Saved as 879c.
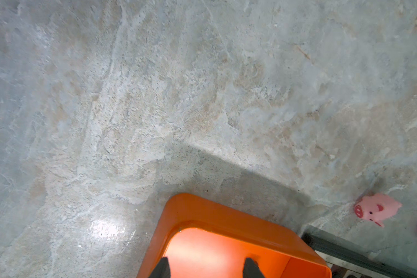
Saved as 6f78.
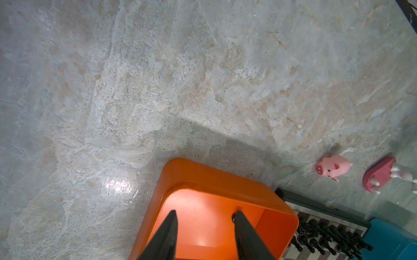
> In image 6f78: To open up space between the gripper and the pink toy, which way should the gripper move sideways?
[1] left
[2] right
[1]
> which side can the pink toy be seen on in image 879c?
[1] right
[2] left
[1]
